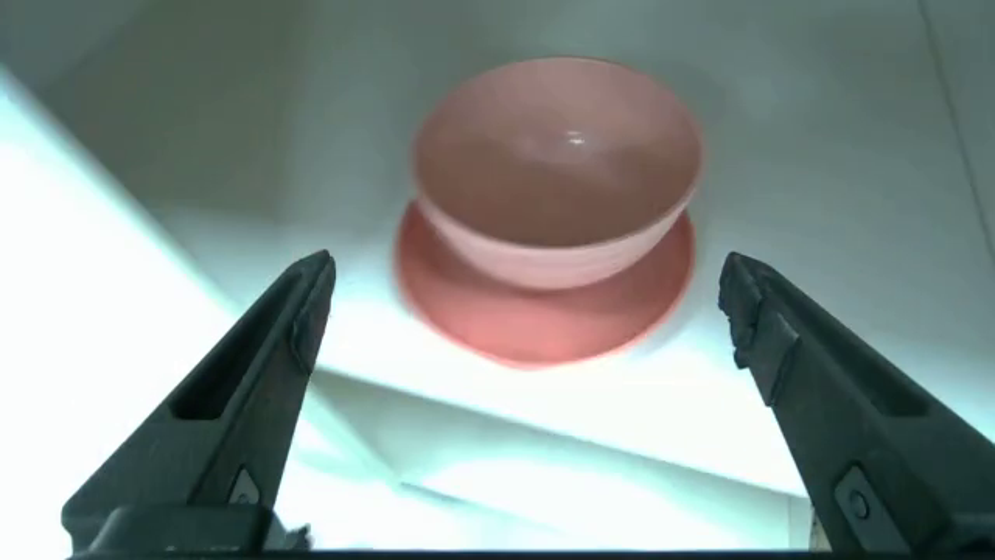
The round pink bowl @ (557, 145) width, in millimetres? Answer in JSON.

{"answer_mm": 129}

